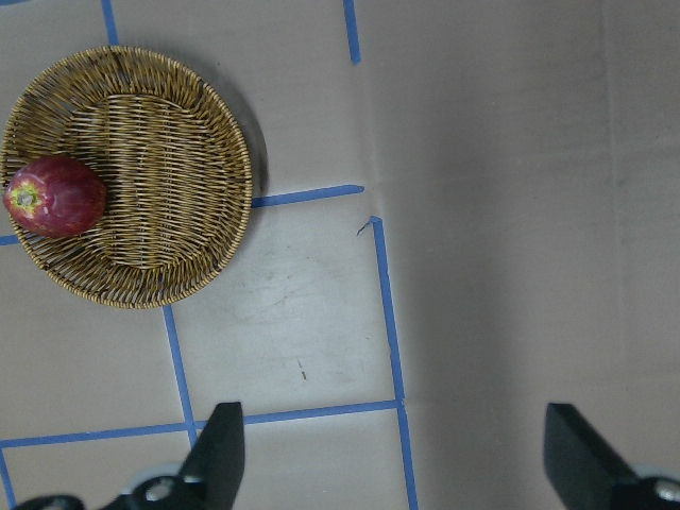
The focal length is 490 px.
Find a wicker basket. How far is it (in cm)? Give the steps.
Location: (125, 111)
Edge pixels: (88, 50), (166, 303)
Apparent size = √((166 − 88)² + (303 − 50)²) = 265 px
Real size ≈ 24.9 cm
Distance = focal length × real size ÷ apparent size = 490 × 24.9 ÷ 265 = 46.0 cm
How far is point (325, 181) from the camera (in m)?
0.497
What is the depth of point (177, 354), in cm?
53.0
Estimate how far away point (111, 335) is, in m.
0.530
